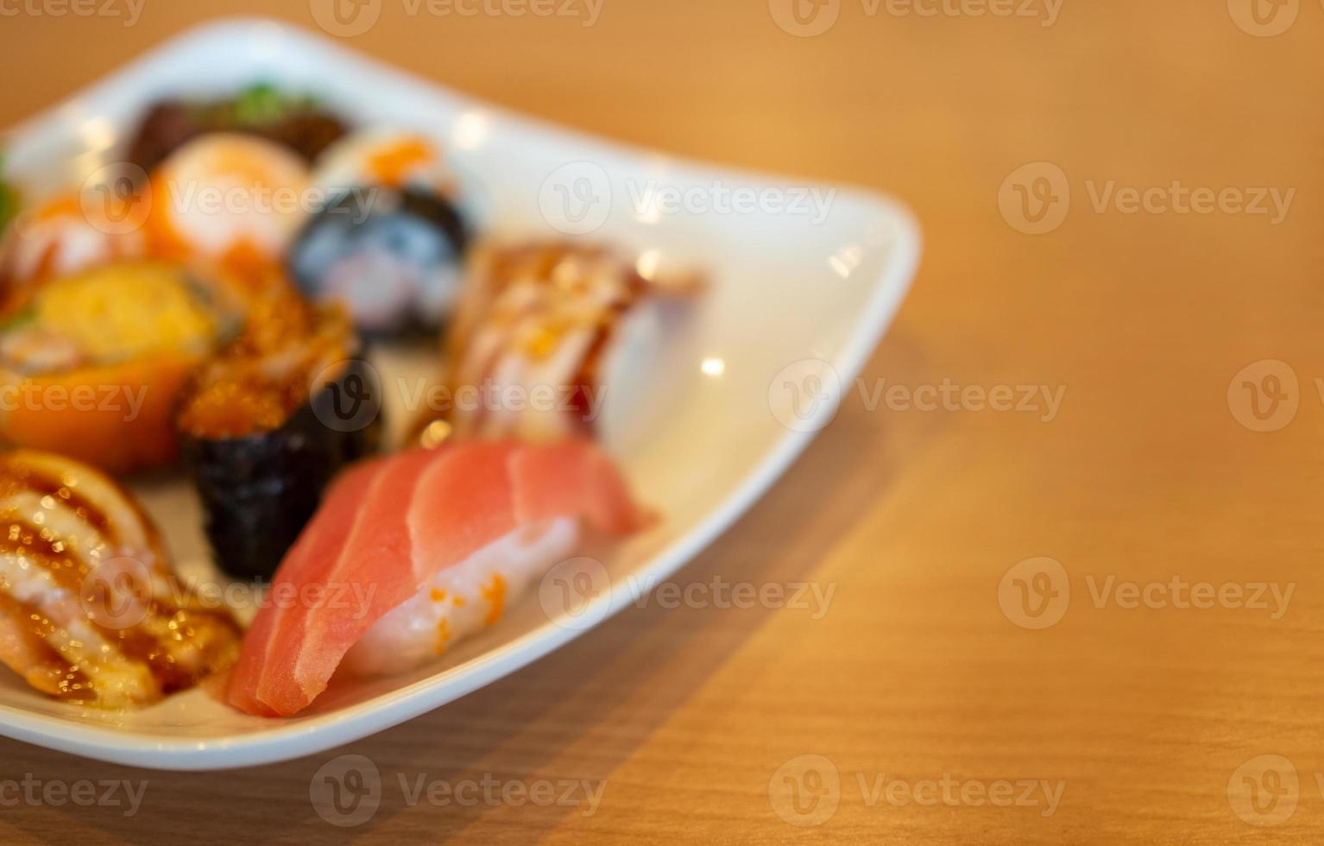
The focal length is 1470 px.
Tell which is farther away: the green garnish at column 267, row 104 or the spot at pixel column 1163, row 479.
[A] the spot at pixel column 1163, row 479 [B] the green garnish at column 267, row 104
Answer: [B] the green garnish at column 267, row 104
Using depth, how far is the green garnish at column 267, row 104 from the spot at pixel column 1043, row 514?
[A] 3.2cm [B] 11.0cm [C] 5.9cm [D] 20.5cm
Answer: [D] 20.5cm
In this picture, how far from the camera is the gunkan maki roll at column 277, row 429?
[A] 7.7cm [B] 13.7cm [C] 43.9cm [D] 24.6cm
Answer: [D] 24.6cm
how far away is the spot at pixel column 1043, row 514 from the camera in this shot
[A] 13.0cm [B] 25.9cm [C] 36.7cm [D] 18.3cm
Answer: [B] 25.9cm
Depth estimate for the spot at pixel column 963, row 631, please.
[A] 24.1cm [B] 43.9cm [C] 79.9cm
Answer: [A] 24.1cm
